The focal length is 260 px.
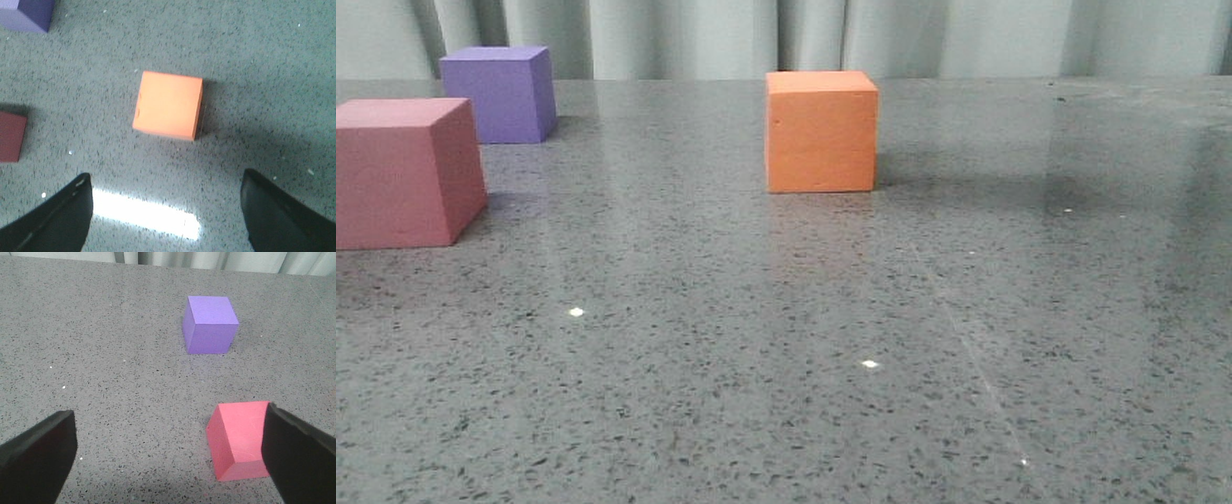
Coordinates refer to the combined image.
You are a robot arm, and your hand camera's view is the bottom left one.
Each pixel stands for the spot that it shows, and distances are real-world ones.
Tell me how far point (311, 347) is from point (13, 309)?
476mm

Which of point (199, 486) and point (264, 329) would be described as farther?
point (264, 329)

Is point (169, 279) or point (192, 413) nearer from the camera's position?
point (192, 413)

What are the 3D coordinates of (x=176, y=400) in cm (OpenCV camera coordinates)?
(1.0, 4.4, 32.7)

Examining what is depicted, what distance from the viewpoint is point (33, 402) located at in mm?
305

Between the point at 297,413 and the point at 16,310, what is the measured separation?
1.418ft

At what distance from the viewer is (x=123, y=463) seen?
0.27m

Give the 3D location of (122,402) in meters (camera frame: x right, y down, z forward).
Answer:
(-0.057, 0.044, 0.318)

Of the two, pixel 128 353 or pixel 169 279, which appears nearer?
pixel 128 353

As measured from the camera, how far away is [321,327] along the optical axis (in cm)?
45.9

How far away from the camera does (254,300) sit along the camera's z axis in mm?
491

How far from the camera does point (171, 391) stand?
336mm

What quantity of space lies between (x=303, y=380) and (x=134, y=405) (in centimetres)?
24.4

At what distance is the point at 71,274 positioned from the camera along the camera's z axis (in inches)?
18.86

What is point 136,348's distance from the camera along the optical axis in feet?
1.24

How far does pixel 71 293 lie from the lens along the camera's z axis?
44.4cm

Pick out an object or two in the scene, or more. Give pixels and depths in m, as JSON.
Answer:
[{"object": "purple block", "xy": [210, 324], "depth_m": 0.340}, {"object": "pink block", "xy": [238, 438], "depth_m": 0.238}]

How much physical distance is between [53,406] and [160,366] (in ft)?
0.47
